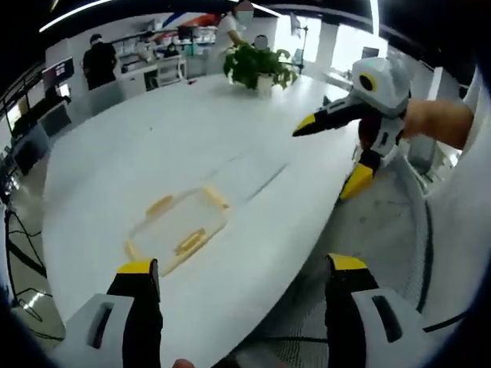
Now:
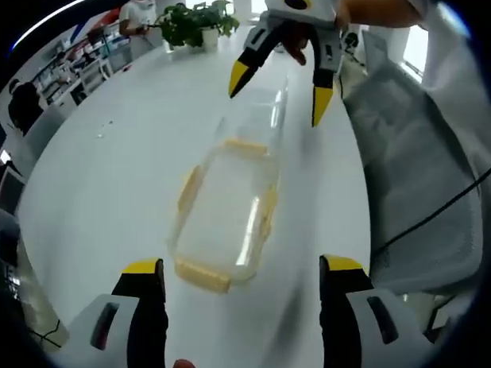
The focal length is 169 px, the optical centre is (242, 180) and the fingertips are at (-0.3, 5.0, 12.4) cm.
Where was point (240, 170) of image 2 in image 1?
[199, 212]
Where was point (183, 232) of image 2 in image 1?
[141, 231]
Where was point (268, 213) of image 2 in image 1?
[189, 247]
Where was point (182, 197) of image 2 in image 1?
[151, 209]
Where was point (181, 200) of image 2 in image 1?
[150, 211]
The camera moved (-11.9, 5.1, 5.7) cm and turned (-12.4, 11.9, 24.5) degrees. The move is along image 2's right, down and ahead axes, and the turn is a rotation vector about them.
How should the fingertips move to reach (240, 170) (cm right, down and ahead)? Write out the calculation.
Same point in image 1: (199, 212)
Lens distortion: small
With the camera's turn undone = (199, 212) rotated by (12.4, -11.9, -24.5) degrees = (172, 200)
Shift in x = 172 - 240 = -68 px
Pixels from centre = 172 - 242 = -70 px
Depth = (focal length * move right - pixels from centre * move ahead) / shift = (169 * (-11.9) - (-70) * 5.7) / (-68) = (-2011.1 - (-399)) / (-68) = -1612.1 / (-68) = 23.7 cm
Right of the camera = (x - centre x) * depth / focal length = (240 - 242) * 23.7 / 169 = -0.3 cm
Down from the camera = (y - centre y) * depth / focal length = (170 - 180) * 23.7 / 169 = -1.4 cm
Offset = (right, down, depth) - fingertips = (-0.3, -1.4, 23.7) - (-0.3, 5.0, 12.4) = (0.0, -6.4, 11.3) cm
Between the fingers? no
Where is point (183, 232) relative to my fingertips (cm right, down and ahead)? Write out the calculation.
Same point in image 1: (141, 231)
Lens distortion: too large to triangulate
Depth: about 19.1 cm
Right of the camera: about -7.2 cm
Down from the camera: about 6.4 cm
Offset = (right, down, depth) - fingertips = (-7.2, 6.4, 19.1) - (-0.3, 5.0, 12.4) = (-6.9, 1.4, 6.7) cm
Between the fingers? no
